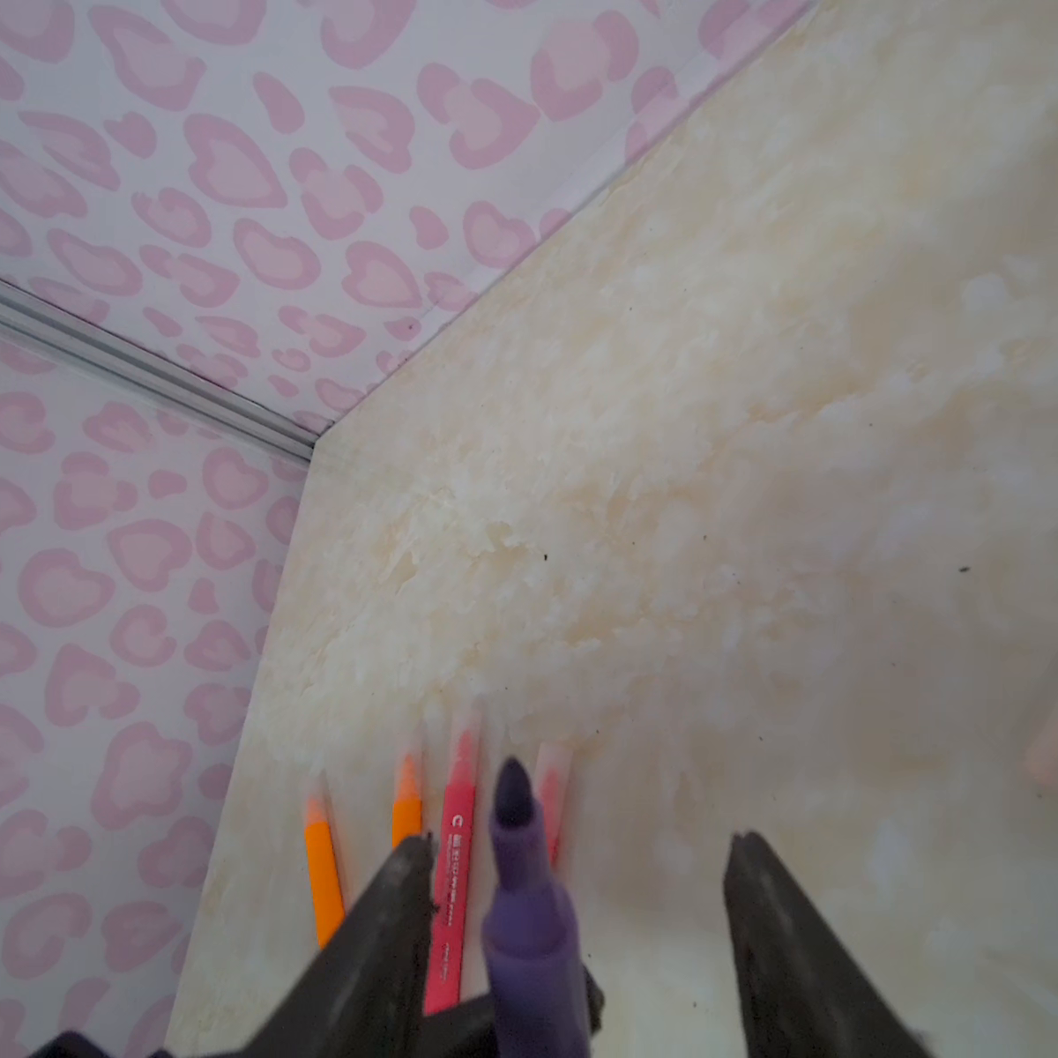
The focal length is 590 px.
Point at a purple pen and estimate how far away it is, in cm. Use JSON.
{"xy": [529, 931], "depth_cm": 8.4}
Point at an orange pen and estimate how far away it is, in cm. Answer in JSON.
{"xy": [317, 813], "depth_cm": 40.9}
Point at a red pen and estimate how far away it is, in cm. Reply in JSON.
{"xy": [465, 729], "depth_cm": 33.1}
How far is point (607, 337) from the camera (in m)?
0.358
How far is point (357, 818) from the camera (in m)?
0.383
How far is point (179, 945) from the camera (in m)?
0.574
